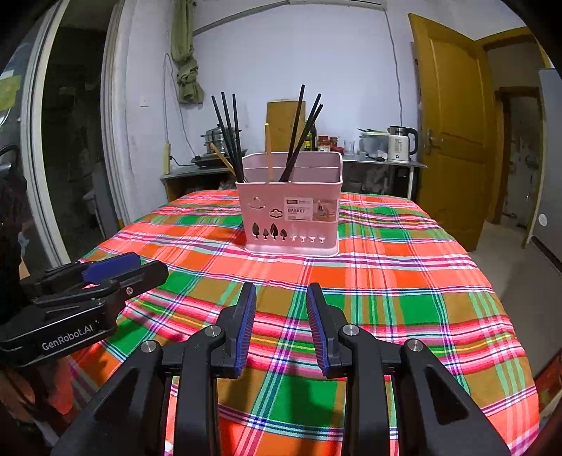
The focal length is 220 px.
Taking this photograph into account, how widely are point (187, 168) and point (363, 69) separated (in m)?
1.62

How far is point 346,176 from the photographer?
1592 mm

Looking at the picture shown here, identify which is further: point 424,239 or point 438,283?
point 424,239

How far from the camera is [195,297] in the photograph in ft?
0.79

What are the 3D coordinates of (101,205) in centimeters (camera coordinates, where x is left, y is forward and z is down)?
(173.2, 155.4, -29.1)

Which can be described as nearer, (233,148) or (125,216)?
(233,148)

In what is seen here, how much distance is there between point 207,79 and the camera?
57.17 inches

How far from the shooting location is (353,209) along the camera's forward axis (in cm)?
44.9

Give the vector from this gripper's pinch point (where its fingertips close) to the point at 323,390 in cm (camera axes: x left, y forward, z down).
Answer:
(-3.3, 0.4, 8.4)

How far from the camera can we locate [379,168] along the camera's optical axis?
4.861 feet

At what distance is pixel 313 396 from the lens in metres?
0.13

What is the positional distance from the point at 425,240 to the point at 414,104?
5.652 ft

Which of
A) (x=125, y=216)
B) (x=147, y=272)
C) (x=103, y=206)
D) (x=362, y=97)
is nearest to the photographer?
(x=147, y=272)

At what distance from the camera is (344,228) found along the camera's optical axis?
37.8 cm

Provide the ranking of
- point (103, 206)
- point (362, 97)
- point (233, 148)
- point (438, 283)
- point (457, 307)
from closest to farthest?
point (457, 307), point (438, 283), point (233, 148), point (362, 97), point (103, 206)

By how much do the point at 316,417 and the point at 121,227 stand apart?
170.9cm

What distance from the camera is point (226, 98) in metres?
1.53

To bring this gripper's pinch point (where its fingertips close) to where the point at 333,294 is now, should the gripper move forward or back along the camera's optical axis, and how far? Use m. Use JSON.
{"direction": "forward", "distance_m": 0.107}

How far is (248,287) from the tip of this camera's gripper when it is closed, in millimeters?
24

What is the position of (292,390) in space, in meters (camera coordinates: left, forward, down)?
(-0.010, 0.136, 0.121)

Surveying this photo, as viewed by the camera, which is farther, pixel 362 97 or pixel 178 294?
pixel 362 97

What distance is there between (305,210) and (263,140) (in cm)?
157.9

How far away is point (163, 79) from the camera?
1.15 meters

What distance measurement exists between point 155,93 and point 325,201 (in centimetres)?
161.6

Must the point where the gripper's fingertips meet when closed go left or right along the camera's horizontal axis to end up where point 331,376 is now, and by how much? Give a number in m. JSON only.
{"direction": "right", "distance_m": 0.018}

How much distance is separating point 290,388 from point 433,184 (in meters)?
1.63

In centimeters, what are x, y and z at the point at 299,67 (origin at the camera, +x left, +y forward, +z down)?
(-15.9, 134.4, -134.8)
